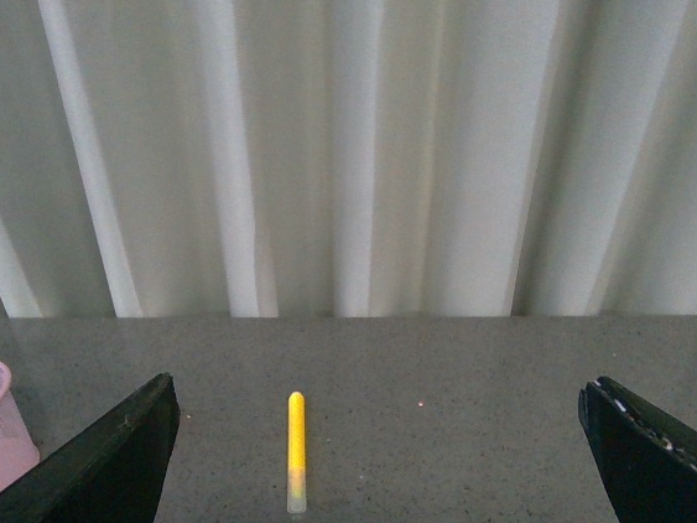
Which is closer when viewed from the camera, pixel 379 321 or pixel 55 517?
pixel 55 517

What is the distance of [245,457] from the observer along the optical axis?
0.430 metres

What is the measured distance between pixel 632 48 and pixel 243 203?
43.5 cm

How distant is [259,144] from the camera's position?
21.52 inches

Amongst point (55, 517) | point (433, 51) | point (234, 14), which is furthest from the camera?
point (433, 51)

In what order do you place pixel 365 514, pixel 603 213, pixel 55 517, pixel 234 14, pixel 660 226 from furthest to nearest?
pixel 660 226 > pixel 603 213 > pixel 234 14 > pixel 365 514 > pixel 55 517

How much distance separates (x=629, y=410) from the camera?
85 mm

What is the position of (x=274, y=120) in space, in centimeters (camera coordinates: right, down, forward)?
(-8.3, -15.6, 55.2)

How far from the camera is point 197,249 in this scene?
656 mm

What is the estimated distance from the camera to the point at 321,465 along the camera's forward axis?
16.64 inches

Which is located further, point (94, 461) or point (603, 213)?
point (603, 213)

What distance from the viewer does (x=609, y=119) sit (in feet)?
1.773

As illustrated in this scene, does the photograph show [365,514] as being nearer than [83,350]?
Yes

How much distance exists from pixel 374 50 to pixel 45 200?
1.447 ft

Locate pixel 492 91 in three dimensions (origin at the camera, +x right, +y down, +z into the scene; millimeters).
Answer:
(149, -177, 523)

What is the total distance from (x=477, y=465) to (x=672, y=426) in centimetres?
38.1

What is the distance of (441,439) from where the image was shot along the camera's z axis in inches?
17.82

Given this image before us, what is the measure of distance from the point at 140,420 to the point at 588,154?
591 mm

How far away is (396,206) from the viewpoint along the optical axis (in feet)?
1.938

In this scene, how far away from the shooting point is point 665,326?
630 mm

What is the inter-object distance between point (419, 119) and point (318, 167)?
5.08 inches

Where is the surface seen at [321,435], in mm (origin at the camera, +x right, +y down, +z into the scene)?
(-26, 163, 455)

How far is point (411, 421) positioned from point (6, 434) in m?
0.346
